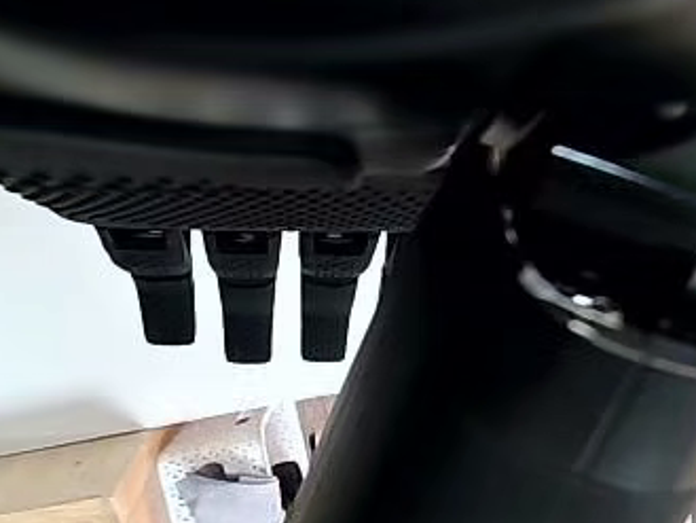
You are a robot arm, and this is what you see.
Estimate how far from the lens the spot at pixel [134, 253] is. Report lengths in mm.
It's 133 mm away.

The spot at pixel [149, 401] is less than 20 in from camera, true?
Nope.

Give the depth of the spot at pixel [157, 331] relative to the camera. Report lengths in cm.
18.8 cm.

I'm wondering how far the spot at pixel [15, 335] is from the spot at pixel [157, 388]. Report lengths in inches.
approx 6.7 in

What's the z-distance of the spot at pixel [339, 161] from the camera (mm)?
I'd say 64 mm.

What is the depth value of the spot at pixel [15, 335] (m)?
Roughly 0.703 m from the viewpoint.

